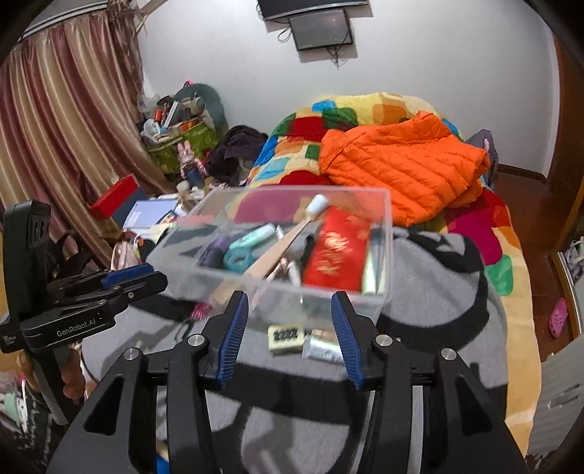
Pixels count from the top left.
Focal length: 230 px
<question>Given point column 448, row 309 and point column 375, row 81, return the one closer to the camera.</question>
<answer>Point column 448, row 309 is nearer the lens.</answer>
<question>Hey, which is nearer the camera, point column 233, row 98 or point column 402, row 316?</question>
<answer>Point column 402, row 316 is nearer the lens.</answer>
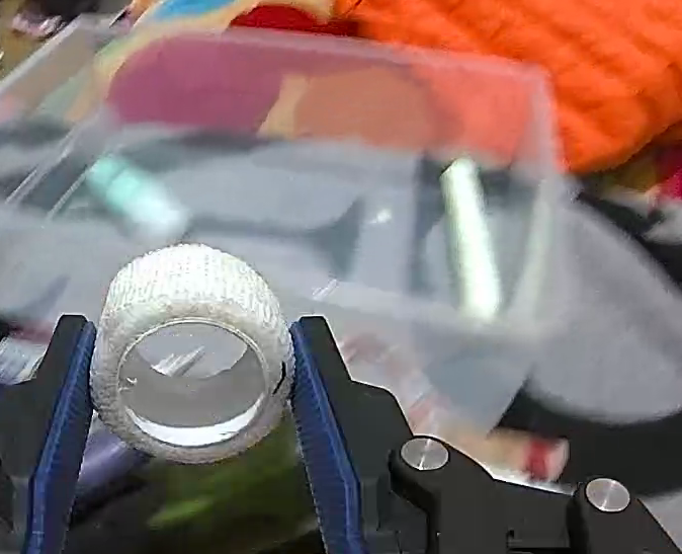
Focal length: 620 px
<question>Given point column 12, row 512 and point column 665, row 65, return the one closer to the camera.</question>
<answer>Point column 12, row 512 is nearer the lens.</answer>
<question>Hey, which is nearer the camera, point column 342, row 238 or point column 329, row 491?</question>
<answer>Point column 329, row 491 is nearer the lens.</answer>
